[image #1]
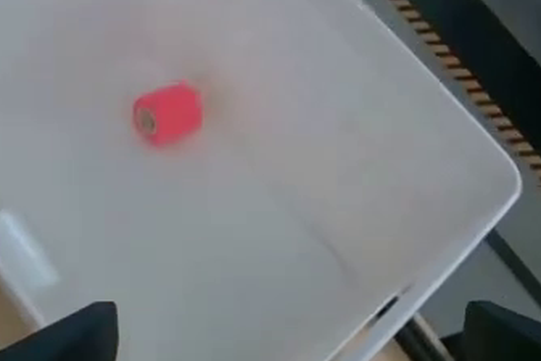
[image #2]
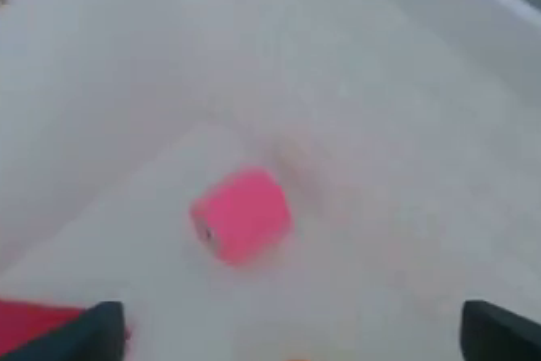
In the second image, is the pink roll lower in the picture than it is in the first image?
yes
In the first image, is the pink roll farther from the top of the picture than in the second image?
no
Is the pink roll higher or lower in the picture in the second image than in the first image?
lower
